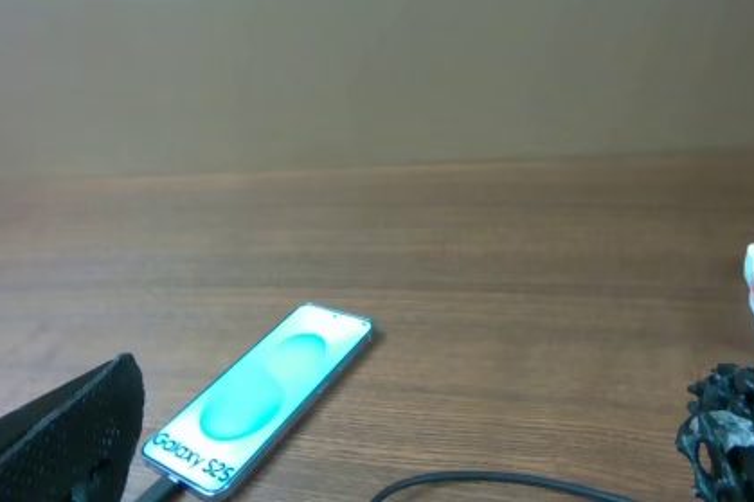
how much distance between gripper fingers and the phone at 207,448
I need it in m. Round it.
0.28 meters.
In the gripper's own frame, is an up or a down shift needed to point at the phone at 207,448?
Down.
